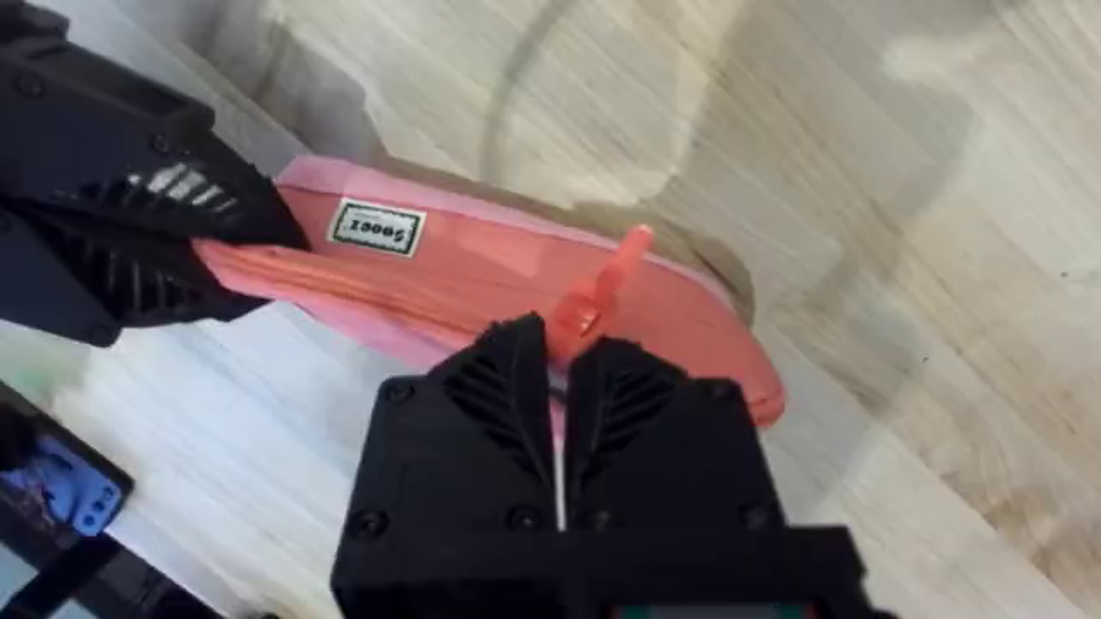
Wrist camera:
How long is the small white sewn label at 375,226 please in centimeters? Digits only. Answer: 3.7
Tell me how far into the scene the small white sewn label at 375,226 sits, measured from the camera. In centimeters, please. Digits only. Answer: 25.6
